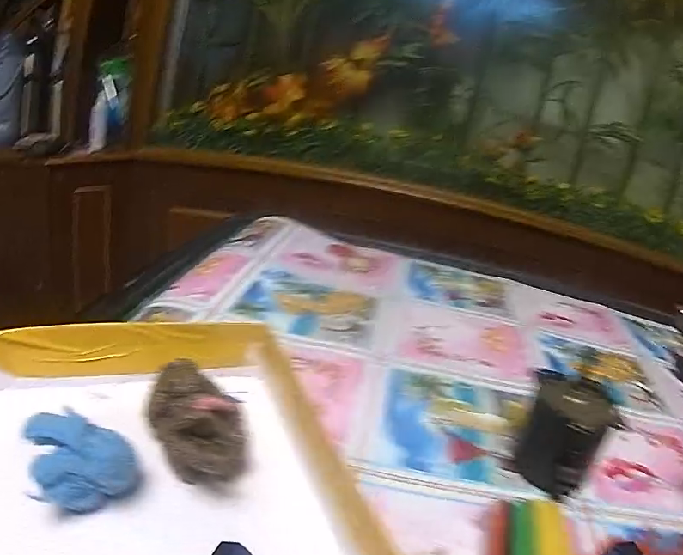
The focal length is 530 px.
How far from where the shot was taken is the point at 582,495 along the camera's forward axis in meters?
0.303

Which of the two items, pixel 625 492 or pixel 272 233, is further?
pixel 272 233

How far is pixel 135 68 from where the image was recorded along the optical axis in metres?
1.372

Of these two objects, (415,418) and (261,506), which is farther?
(415,418)

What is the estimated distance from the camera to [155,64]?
1.373 m

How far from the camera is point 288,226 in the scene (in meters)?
0.708

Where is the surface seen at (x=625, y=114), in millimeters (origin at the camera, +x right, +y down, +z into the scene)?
(764, -505, 1297)

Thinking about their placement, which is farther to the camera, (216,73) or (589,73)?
(216,73)

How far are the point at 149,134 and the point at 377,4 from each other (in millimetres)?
716

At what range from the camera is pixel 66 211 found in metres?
1.378

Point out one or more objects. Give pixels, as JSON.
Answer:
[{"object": "yellow-rimmed white tray", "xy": [334, 445]}]

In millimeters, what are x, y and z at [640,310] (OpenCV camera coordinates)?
(451, 33, 715)

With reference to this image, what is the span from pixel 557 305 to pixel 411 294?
210mm

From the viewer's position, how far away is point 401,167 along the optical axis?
1.412m

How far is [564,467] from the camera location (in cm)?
29.2

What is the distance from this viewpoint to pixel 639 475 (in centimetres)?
32.9

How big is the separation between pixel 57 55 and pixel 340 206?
109.9cm

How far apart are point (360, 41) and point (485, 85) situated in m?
0.349
